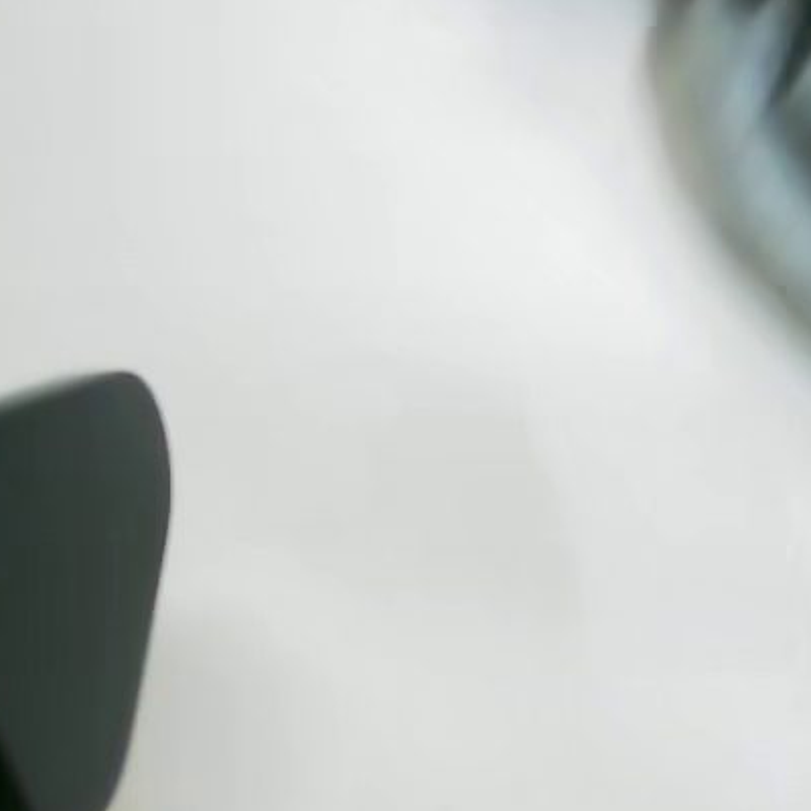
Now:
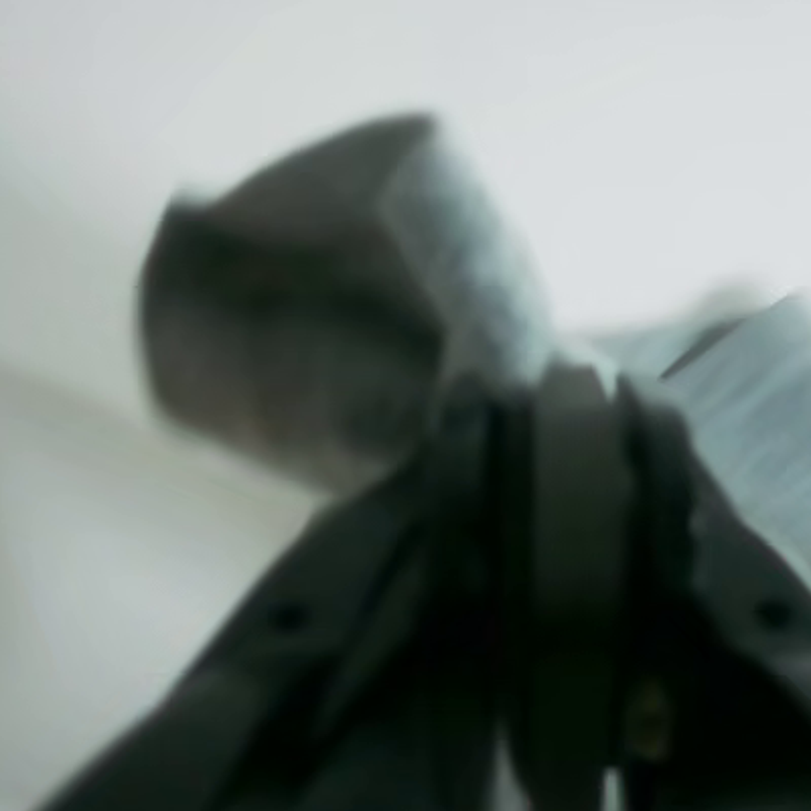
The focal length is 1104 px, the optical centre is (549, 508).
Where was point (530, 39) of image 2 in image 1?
out of view
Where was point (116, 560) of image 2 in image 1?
out of view
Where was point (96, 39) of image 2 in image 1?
out of view
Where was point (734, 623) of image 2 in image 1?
on the gripper
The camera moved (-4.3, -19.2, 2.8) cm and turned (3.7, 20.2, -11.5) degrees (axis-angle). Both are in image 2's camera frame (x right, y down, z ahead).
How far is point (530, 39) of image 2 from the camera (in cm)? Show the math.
Match in image 1: out of view, so can't triangulate
Depth by eye ~ 34.6 cm
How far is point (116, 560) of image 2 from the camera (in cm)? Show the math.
Match in image 1: out of view, so can't triangulate
Depth by eye ~ 24.8 cm
